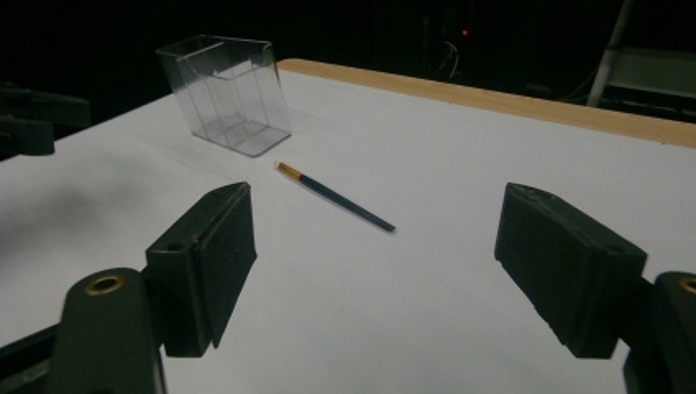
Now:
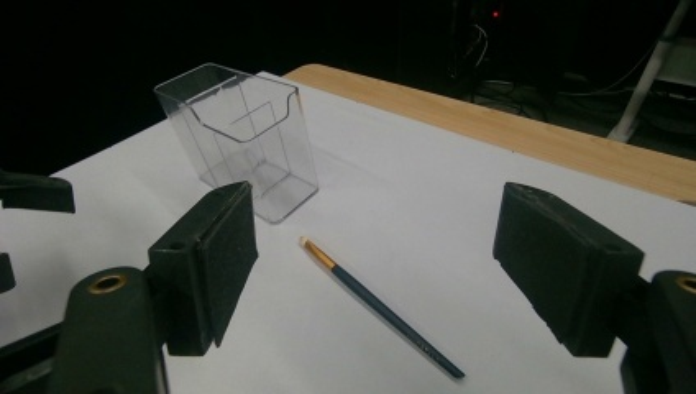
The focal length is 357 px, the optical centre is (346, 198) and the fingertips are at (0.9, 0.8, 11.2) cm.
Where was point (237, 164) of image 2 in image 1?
[226, 123]
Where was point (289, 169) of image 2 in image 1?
[268, 123]
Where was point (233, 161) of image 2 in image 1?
[223, 121]
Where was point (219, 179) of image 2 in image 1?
[210, 133]
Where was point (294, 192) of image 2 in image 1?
[271, 137]
